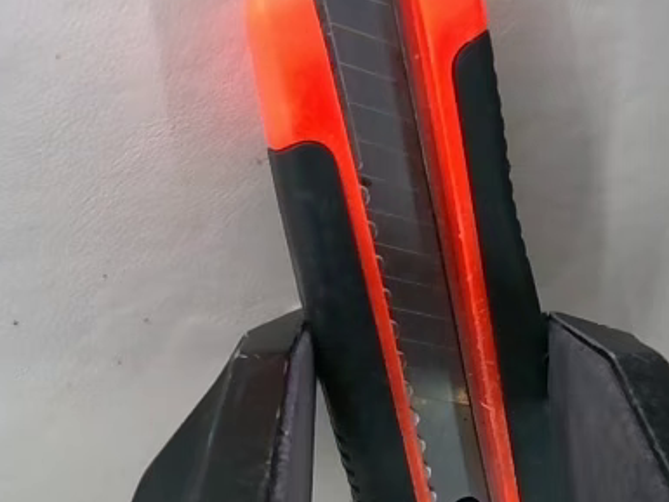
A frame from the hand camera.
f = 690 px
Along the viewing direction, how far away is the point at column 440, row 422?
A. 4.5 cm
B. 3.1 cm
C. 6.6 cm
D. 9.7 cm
D.

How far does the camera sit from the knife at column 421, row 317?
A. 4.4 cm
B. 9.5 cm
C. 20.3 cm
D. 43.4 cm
B.

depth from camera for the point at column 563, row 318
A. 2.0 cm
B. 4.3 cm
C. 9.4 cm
C.

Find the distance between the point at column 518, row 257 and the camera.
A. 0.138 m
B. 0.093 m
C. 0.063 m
B.

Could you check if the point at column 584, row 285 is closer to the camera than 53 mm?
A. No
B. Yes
A.

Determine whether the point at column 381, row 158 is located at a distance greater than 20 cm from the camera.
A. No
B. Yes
A.

